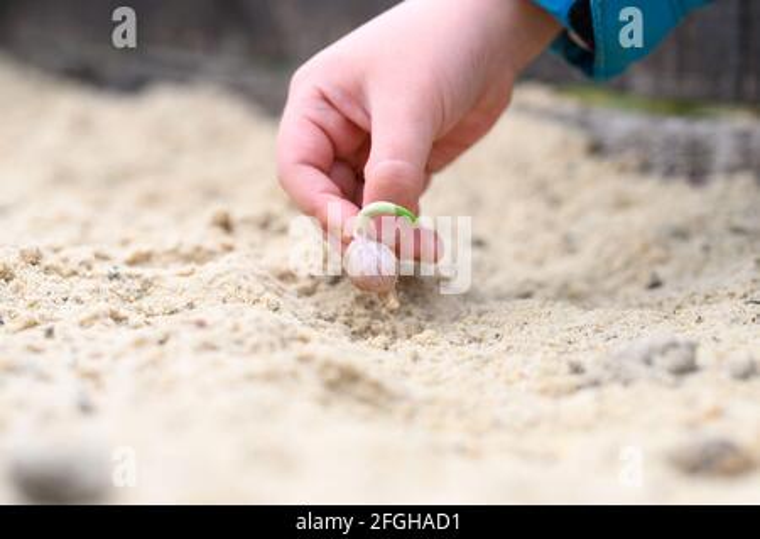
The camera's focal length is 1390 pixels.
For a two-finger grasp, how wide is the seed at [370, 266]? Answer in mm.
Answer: 16 millimeters
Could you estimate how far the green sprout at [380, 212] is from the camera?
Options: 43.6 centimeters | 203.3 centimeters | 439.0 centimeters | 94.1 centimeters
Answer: 43.6 centimeters
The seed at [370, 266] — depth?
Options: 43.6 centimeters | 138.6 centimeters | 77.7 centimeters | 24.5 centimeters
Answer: 43.6 centimeters
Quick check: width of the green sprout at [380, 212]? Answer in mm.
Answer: 4 millimeters
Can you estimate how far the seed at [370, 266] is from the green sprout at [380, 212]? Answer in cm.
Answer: 1.7 centimeters
